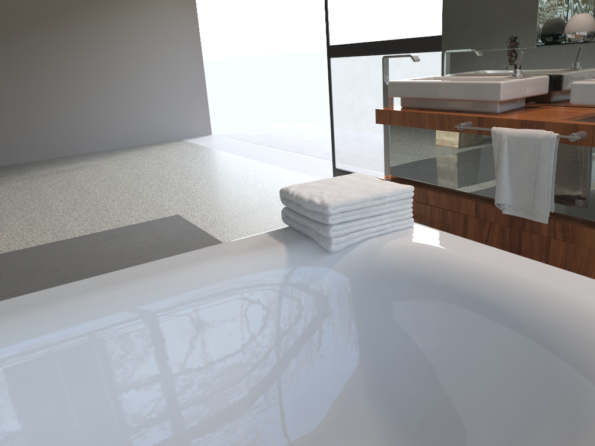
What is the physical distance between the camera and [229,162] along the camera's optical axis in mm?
5448

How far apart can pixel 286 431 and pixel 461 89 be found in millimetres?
1804

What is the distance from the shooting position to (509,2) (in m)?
2.57

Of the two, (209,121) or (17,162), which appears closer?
(17,162)

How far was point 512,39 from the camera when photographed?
260 centimetres

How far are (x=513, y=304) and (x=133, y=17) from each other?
6.70 metres

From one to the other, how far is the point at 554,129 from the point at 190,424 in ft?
5.66

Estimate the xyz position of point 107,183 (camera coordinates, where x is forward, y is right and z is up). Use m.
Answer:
(4.85, -1.79, 0.32)

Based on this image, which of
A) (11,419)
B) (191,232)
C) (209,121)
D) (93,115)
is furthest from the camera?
(209,121)

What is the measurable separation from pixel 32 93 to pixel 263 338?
6.04 meters

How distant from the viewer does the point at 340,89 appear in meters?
6.71

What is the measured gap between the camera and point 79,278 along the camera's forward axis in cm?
268

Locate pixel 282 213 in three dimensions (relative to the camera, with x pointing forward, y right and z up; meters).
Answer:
(1.66, -0.05, 0.01)

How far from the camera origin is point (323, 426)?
4.47 feet

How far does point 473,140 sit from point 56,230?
108 inches

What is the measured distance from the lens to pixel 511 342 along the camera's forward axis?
113cm

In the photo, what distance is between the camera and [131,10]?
662 centimetres

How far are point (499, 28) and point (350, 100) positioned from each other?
401 centimetres

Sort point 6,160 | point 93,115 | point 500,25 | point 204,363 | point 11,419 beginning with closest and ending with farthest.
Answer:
point 11,419 < point 204,363 < point 500,25 < point 6,160 < point 93,115

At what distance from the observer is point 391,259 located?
1421 mm

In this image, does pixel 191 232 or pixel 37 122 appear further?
pixel 37 122

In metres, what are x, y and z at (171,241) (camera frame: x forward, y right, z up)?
(3.14, -0.77, -0.15)

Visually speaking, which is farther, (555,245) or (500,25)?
(500,25)
